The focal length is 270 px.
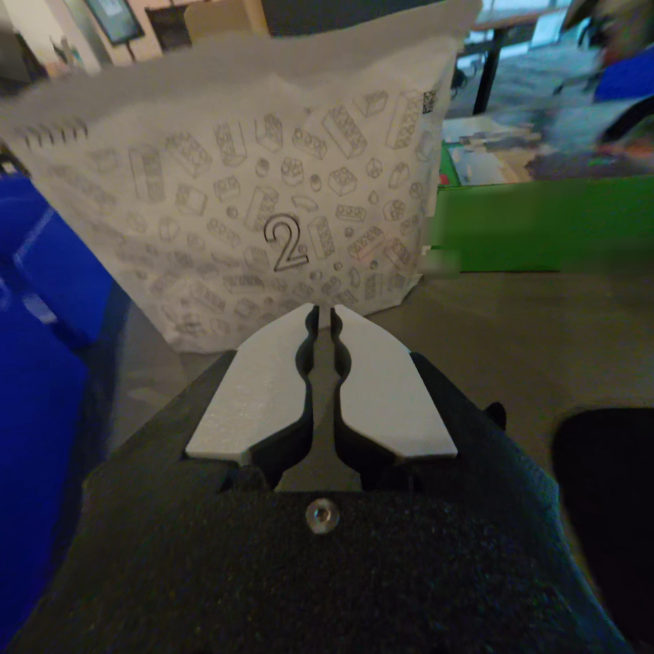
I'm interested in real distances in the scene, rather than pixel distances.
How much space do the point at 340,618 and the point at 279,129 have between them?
0.682ft

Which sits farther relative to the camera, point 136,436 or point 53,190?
point 53,190

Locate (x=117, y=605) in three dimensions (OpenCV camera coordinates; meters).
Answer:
(-0.030, 0.040, 0.039)

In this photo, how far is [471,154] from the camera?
10.50 inches

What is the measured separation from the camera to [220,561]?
4.3cm

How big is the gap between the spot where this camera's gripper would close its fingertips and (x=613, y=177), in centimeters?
25.2

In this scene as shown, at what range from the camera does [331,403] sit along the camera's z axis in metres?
0.217

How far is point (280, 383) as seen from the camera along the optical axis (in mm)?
82

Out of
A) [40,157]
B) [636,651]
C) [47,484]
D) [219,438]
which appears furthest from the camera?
[47,484]

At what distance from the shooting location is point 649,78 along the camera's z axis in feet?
1.764

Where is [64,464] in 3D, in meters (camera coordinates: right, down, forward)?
(-0.191, 0.100, 0.199)

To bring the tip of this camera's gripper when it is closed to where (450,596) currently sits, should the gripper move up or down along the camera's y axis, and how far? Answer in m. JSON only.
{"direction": "down", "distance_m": 0.049}

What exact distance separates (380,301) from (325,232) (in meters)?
0.090

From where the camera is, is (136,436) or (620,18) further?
(620,18)

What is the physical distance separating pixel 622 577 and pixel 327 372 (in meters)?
0.191

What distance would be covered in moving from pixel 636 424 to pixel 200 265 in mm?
305

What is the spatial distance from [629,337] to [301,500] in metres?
0.302

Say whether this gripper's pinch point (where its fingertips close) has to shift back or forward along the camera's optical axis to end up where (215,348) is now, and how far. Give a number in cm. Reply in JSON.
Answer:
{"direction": "forward", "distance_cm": 12.0}

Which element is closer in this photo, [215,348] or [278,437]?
[278,437]

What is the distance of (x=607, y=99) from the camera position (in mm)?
603

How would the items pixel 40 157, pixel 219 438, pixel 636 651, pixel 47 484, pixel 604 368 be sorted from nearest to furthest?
pixel 219 438, pixel 636 651, pixel 40 157, pixel 47 484, pixel 604 368

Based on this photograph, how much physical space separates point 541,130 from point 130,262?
1.328ft

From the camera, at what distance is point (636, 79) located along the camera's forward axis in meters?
0.556

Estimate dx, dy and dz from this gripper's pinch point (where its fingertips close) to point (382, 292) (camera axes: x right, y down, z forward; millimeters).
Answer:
(54, -23, 114)

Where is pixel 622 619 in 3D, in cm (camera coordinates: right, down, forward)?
(13.2, 13.1, 12.3)

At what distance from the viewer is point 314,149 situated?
0.177 meters

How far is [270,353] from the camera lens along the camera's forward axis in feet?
0.308
